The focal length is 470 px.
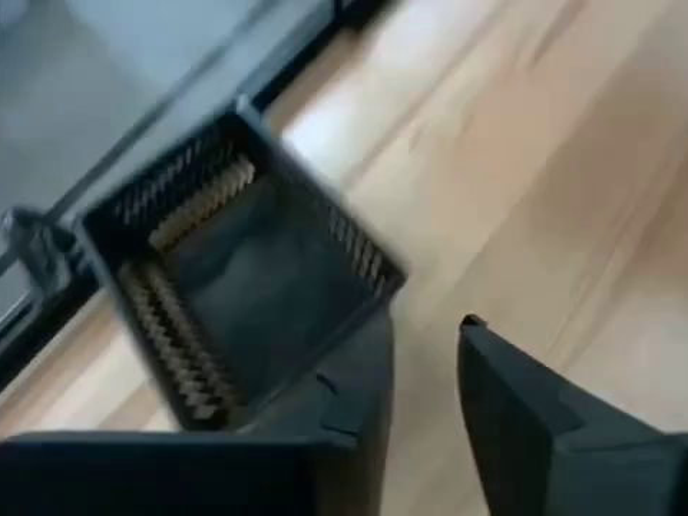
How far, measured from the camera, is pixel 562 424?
5.8cm

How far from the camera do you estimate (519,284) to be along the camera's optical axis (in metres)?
0.225

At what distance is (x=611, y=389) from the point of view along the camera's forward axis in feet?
0.635

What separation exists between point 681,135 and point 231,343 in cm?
26.8

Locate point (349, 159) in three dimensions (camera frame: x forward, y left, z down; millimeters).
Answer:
(287, -4, -60)

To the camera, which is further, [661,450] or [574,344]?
[574,344]

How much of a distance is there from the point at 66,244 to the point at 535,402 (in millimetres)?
330

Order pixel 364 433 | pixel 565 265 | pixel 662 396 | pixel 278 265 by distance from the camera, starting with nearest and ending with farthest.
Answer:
1. pixel 364 433
2. pixel 662 396
3. pixel 565 265
4. pixel 278 265

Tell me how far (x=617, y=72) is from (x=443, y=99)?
104 mm

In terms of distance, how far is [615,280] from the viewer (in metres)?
0.212

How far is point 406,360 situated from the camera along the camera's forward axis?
0.742 ft

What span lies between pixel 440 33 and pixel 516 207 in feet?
0.473

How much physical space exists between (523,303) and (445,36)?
7.62 inches

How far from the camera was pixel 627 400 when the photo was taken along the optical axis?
0.622ft

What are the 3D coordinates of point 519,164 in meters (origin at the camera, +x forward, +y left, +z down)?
(0.253, -0.099, -0.053)

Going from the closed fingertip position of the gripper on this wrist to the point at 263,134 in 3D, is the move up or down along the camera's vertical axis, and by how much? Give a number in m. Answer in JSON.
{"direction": "up", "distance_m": 0.086}

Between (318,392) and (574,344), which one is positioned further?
(574,344)

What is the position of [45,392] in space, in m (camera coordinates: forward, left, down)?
(0.280, 0.170, 0.077)

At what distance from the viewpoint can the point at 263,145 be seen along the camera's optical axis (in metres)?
0.262

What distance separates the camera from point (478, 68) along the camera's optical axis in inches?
11.38

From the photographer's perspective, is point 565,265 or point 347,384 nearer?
point 347,384

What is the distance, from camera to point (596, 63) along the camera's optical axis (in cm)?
26.8

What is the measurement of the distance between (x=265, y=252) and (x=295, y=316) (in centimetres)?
4.6

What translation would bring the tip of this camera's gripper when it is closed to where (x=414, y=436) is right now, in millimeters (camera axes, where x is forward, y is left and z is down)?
(103, -12, 62)

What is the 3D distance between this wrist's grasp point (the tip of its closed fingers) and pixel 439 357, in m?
0.120

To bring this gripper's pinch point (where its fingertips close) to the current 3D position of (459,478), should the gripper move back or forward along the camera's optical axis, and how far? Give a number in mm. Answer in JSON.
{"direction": "forward", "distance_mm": 91}

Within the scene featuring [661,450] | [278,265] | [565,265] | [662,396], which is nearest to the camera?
[661,450]
